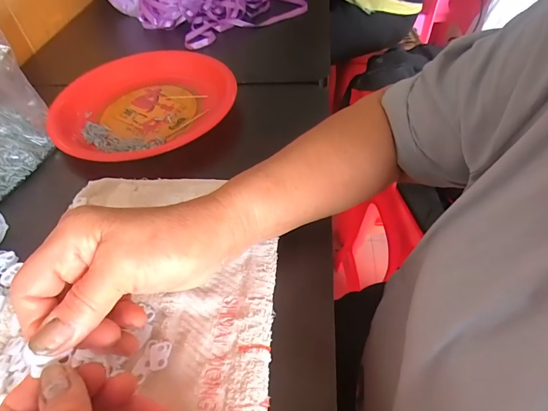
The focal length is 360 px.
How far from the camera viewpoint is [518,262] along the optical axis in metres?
0.197

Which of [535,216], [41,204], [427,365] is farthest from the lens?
[41,204]

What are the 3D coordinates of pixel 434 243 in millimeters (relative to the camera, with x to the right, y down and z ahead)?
(122, 29, 274)

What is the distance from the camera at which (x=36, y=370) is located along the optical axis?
187 millimetres

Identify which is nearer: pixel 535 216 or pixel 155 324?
pixel 535 216

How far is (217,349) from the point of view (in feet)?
0.848

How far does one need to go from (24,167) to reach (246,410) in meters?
0.356

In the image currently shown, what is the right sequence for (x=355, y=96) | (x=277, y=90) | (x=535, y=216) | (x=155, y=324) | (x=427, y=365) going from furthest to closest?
(x=355, y=96), (x=277, y=90), (x=155, y=324), (x=427, y=365), (x=535, y=216)

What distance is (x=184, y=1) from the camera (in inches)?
23.54

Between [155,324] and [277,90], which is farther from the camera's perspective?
[277,90]

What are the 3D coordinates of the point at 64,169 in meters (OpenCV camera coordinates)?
(-0.248, -0.043, 0.428)

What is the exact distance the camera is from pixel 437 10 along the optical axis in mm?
1529

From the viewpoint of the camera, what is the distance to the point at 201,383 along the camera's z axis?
0.244m

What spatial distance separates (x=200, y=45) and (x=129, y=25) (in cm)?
19.9

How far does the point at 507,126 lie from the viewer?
0.231 metres

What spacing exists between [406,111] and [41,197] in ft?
1.261

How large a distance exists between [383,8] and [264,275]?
993mm

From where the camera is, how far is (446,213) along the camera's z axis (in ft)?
0.895

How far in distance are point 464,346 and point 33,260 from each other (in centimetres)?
24.4

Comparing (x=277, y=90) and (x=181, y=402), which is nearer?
(x=181, y=402)

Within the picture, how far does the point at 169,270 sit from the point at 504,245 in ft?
0.635

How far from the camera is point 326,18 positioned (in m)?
0.983

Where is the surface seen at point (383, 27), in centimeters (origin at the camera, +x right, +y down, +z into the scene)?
(31.6, -51.7, 105.0)
